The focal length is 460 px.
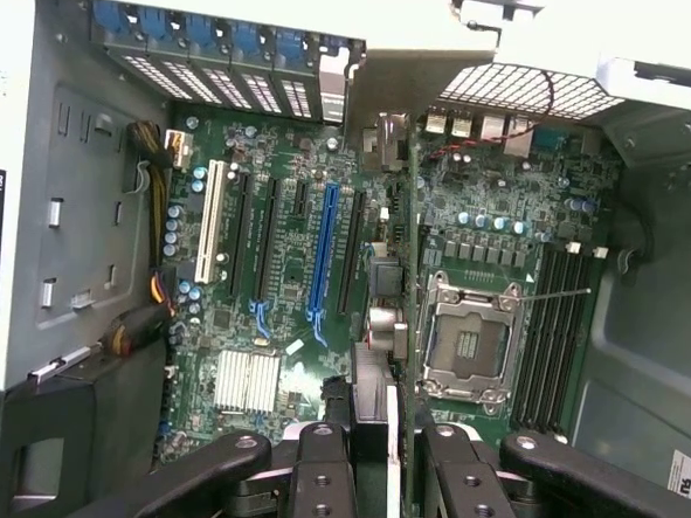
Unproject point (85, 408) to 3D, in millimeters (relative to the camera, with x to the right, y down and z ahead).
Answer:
(-127, 73, 222)

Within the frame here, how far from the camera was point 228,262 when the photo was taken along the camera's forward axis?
13.08 inches

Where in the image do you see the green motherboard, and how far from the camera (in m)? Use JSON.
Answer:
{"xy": [289, 268], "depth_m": 0.335}

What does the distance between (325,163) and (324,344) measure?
0.131 meters

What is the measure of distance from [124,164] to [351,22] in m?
0.168

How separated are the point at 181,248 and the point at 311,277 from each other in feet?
0.314

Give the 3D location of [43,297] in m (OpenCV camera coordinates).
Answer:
(-0.141, 0.018, 0.213)

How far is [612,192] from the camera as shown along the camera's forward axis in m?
0.336

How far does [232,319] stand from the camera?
337mm

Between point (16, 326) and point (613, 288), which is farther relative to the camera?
point (613, 288)

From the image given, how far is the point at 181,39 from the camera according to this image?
21.5 cm

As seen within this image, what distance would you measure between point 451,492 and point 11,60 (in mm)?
219

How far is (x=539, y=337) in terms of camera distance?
341 millimetres

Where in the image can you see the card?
(386, 315)

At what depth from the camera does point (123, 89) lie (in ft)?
0.844

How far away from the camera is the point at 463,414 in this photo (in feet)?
1.135

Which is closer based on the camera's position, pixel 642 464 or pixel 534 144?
pixel 642 464

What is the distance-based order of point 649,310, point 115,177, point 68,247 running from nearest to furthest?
1. point 68,247
2. point 115,177
3. point 649,310

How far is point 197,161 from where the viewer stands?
1.072ft
